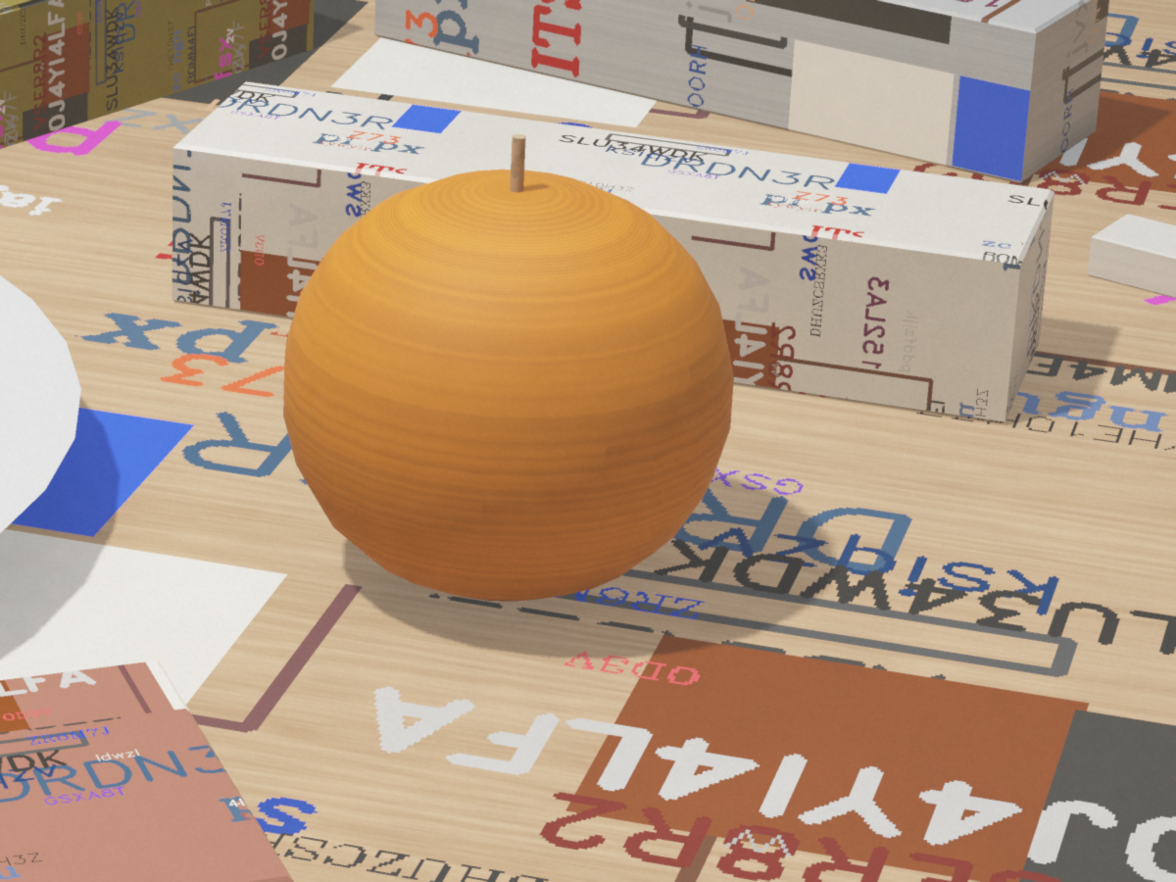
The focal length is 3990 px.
Prompt: So which is further, the surface at 181,491 or the surface at 314,34? Reply in plain English.
Response: Out of the surface at 181,491 and the surface at 314,34, the one further from the camera is the surface at 314,34.

Prompt: Would you say the box seen at 754,222 lies more than 1 meter from where the camera is? True or false?
Response: False

Prompt: How far from the camera would you say the surface at 1061,107 is? Use metres. A rough figure will do. Reply in plain English.
Response: The camera is separated from the surface at 1061,107 by 0.97 meters.

Prompt: How much further away from here is the surface at 996,266 than the surface at 48,810? Use metres. A rough figure will do. Reply in plain English.
Response: The front-to-back separation from the surface at 48,810 back to the surface at 996,266 is 0.21 meters.

